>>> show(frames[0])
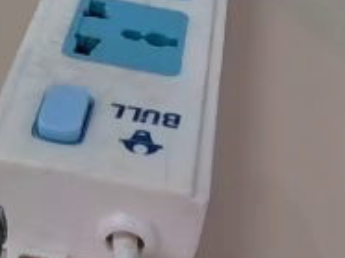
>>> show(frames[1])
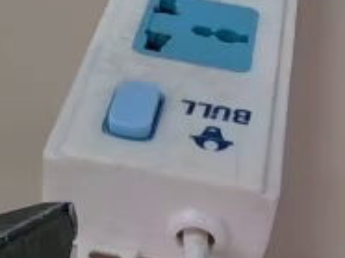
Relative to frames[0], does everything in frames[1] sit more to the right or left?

Right

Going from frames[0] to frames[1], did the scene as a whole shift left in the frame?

No

